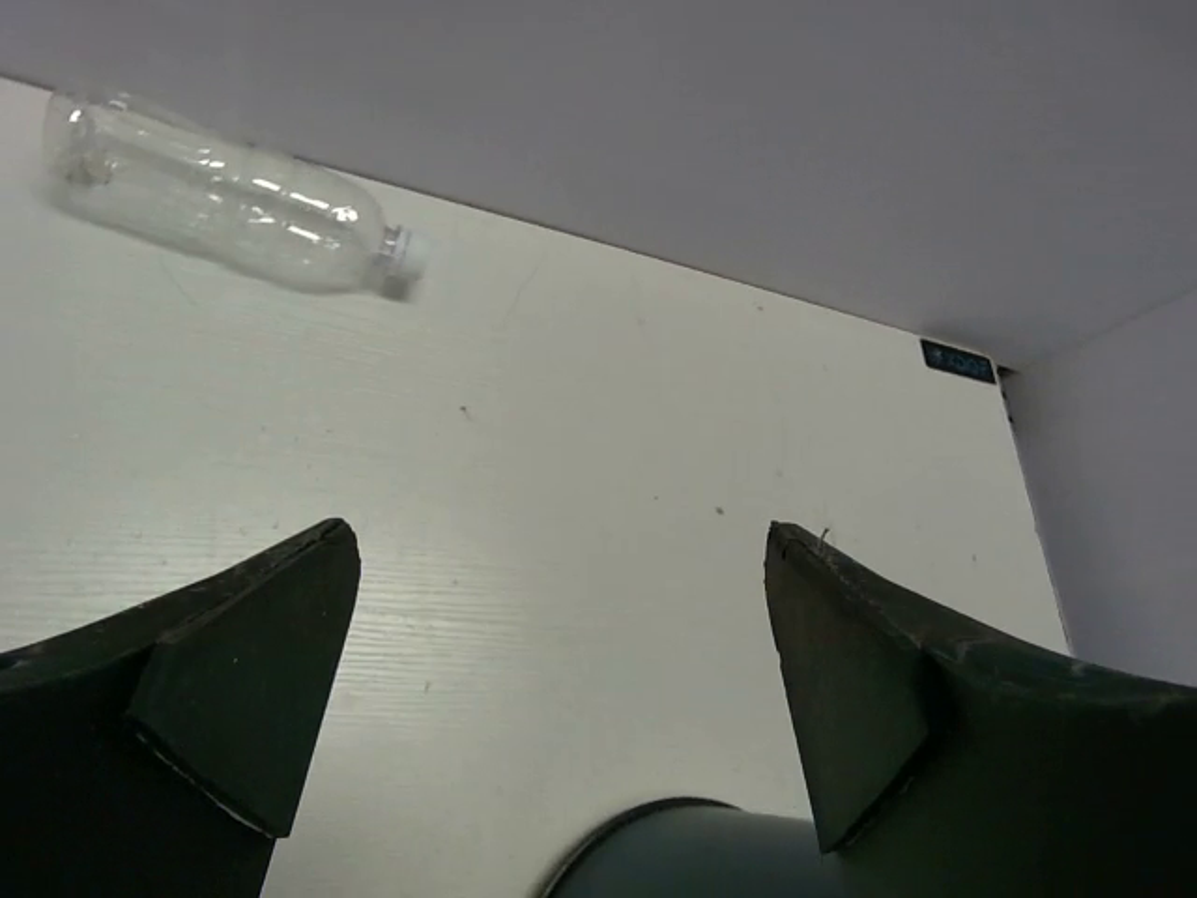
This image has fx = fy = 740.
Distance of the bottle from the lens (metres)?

Approximately 0.445 meters.

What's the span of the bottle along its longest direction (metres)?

Approximately 0.233 meters.

